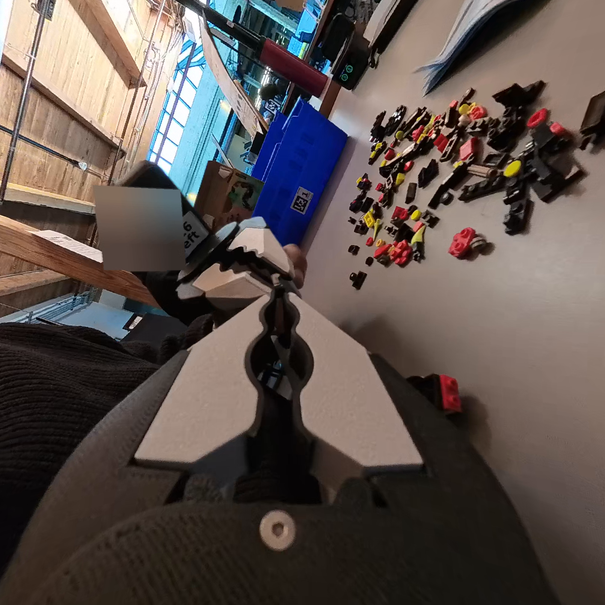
The open booklet at (x=504, y=0) and pixel (x=250, y=125) are 51.5 in apart.
Measured from the camera, the open booklet at (x=504, y=0) is 8.8 in away.
The distance between the lens and pixel (x=395, y=231) is 10.4 in.
From the lens, pixel (x=250, y=125) is about 53.1 in away.
Looking at pixel (x=25, y=313) and pixel (x=491, y=32), the one further back is pixel (x=25, y=313).
Between pixel (x=96, y=399) and pixel (x=25, y=313), the distance is 202.3 in.
